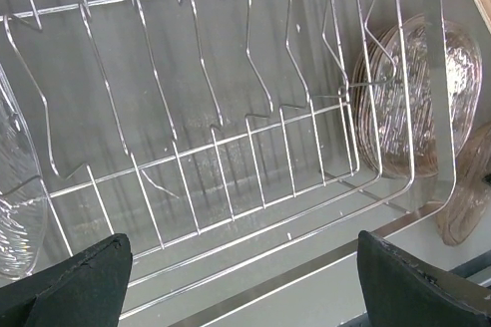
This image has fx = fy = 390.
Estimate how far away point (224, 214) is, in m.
0.335
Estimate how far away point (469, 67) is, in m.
0.367
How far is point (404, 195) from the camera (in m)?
0.421
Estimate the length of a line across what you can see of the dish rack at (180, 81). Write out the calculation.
True size ≈ 28.7 cm
Edges: (39, 156), (442, 21)
Size in pixels = √((442 - 39)² + (156 - 21)²) = 425 px
